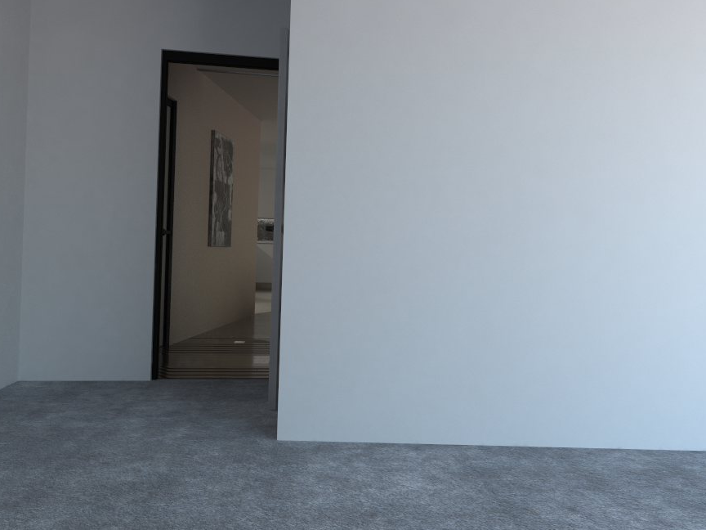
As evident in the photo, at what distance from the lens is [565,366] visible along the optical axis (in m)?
3.17

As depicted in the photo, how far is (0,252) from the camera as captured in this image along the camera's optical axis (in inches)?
170

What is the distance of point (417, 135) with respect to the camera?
322cm

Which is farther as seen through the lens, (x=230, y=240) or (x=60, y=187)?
(x=230, y=240)

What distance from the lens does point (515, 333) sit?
3.19 m

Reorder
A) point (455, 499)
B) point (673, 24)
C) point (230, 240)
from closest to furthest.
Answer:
point (455, 499), point (673, 24), point (230, 240)

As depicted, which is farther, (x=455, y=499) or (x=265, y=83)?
(x=265, y=83)

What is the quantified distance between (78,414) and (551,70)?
9.33 ft

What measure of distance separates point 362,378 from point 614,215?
4.45ft

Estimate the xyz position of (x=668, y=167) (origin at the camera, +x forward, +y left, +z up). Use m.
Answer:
(3.12, -1.43, 0.44)

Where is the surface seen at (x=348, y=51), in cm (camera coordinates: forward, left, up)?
(324, 2, 96)

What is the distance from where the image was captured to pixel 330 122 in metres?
3.25

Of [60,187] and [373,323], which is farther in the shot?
[60,187]

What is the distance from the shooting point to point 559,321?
3.17 m

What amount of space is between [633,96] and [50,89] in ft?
11.4

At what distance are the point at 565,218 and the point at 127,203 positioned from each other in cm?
282

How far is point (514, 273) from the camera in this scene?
10.5ft

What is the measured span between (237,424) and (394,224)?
4.11 ft

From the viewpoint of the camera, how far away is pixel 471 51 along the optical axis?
10.5 feet

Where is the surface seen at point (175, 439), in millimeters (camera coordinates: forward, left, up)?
(3301, 777, -769)

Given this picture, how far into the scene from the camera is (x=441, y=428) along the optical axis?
3.23 metres

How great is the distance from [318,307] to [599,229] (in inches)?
51.9

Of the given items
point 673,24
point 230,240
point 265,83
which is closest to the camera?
point 673,24
